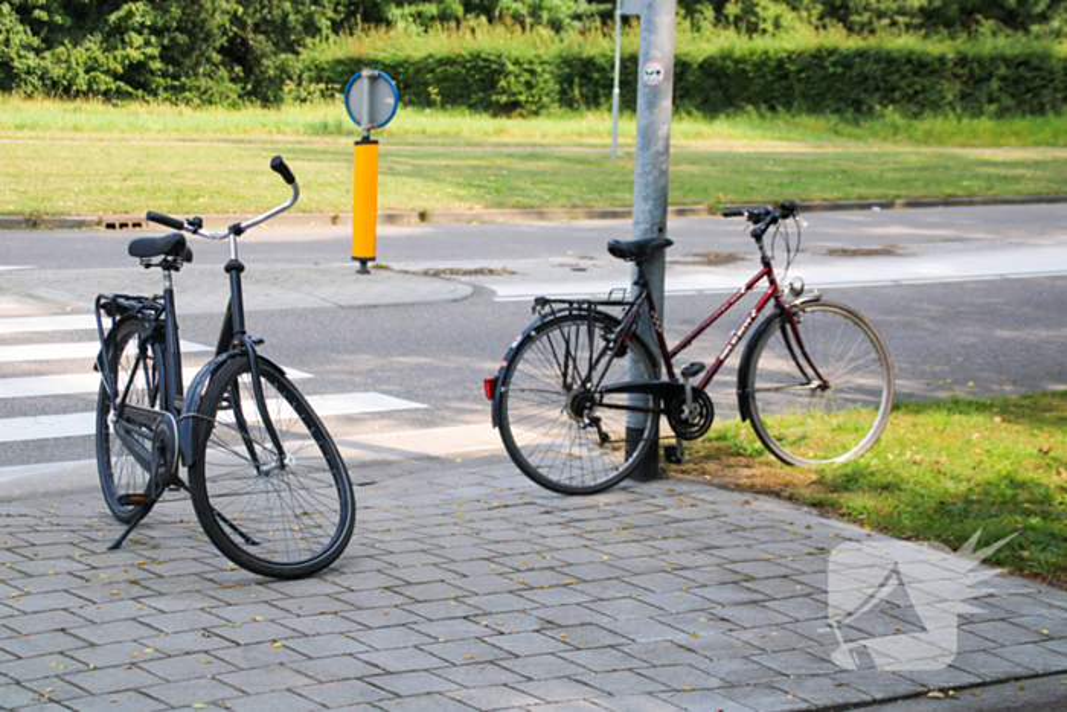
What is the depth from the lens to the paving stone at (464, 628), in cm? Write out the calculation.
Opposite edges: (413, 627), (503, 630)
Real span across the view ≈ 28.6 cm
Span in pixels = √((503 - 413)² + (630 - 627)²) = 90 px
Focal length ≈ 2490 px
Distance from the camera = focal length · real span / span in pixels = 2490 · 28.6 / 90 = 791.3 cm
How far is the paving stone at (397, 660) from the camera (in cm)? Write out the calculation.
Opposite edges: (358, 654), (447, 663)
Real span across the view ≈ 26.6 cm
Span in pixels = √((447 - 358)² + (663 - 654)²) = 89 px
Distance from the camera = focal length · real span / span in pixels = 2490 · 26.6 / 89 = 744.2 cm
